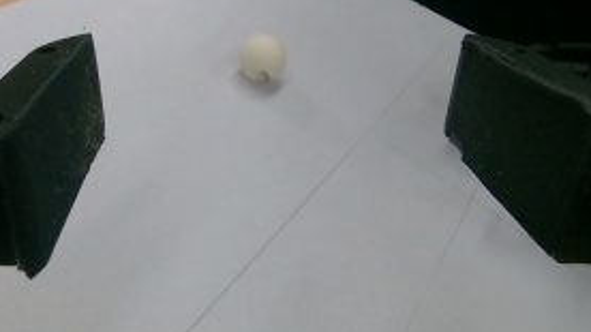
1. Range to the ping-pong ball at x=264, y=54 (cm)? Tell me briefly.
From where the picture was taken, the ping-pong ball at x=264, y=54 is about 37.1 cm away.
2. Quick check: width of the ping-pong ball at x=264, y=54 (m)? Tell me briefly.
From the image, the width of the ping-pong ball at x=264, y=54 is estimated at 0.036 m.
